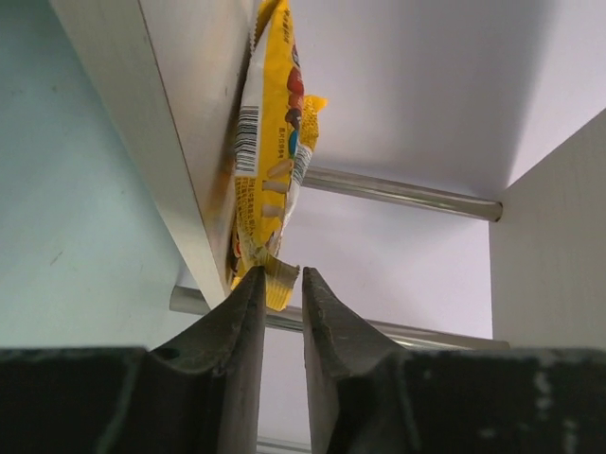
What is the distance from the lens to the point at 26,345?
0.160 m

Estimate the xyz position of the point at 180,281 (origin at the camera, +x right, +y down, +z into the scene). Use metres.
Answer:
(-0.126, 0.056, 0.413)

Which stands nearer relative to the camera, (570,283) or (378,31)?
(570,283)

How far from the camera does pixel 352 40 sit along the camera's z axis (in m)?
0.375

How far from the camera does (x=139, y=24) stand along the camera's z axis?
2.73 inches

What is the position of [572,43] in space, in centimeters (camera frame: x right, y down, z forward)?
(24.5, -16.8, 37.7)

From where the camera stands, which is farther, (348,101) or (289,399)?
(289,399)

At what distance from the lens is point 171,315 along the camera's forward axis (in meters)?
0.405

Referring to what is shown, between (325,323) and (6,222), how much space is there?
0.389 feet

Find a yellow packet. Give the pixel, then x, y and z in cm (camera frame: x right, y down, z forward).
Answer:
(267, 170), at (-1.4, -2.2, 15.9)

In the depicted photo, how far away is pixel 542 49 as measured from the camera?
14.88 inches

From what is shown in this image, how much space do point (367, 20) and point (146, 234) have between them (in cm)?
26.5

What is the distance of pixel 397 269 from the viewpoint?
22.49 inches

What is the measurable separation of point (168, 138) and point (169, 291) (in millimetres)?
311

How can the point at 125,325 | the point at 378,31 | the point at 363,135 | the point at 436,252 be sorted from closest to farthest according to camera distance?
the point at 125,325 < the point at 378,31 < the point at 363,135 < the point at 436,252

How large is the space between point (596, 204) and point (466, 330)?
36.7 centimetres

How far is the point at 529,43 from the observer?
1.219 ft

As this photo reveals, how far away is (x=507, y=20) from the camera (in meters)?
0.357
